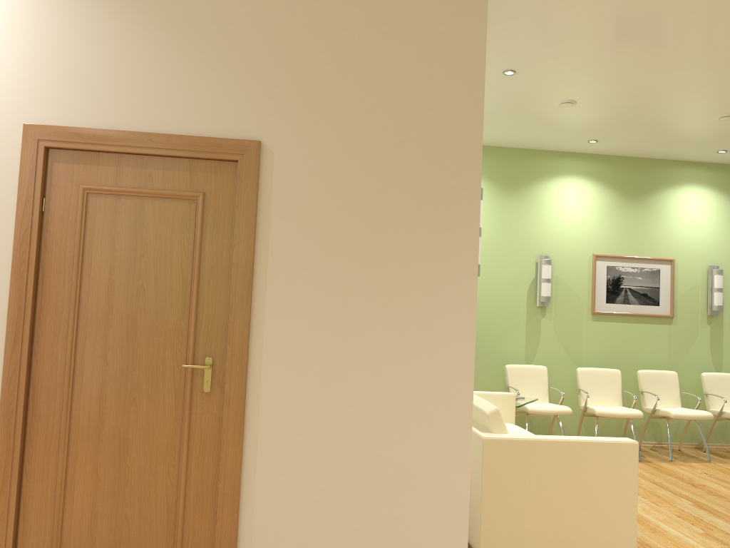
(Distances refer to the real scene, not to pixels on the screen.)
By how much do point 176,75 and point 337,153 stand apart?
2.64 feet

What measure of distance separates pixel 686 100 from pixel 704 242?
257 cm

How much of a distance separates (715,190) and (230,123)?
21.9 feet

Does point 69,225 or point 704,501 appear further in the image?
point 704,501

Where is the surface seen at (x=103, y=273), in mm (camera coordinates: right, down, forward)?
(-1156, -2, 2790)

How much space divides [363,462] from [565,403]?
4937 mm

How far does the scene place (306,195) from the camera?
9.49ft

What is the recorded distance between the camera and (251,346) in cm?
283

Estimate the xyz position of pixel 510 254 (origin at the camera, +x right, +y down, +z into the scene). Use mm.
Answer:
(1663, -224, 7213)

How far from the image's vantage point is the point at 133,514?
2.75 metres

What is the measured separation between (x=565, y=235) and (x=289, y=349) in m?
5.24

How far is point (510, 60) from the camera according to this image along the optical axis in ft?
15.9

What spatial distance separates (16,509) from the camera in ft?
8.81

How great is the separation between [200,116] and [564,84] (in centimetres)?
353

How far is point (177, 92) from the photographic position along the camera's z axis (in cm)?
286

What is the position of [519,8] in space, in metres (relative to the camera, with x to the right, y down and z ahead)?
(0.99, -1.69, 4.05)

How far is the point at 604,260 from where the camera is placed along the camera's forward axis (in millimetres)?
7321

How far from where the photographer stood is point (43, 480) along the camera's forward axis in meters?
2.72

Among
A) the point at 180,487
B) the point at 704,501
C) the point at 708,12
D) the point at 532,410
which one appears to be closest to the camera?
the point at 180,487

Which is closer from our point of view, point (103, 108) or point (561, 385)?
point (103, 108)

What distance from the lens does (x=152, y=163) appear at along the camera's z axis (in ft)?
9.32

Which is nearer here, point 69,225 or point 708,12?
point 69,225

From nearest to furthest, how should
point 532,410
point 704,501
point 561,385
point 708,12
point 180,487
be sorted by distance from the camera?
point 180,487
point 708,12
point 704,501
point 532,410
point 561,385
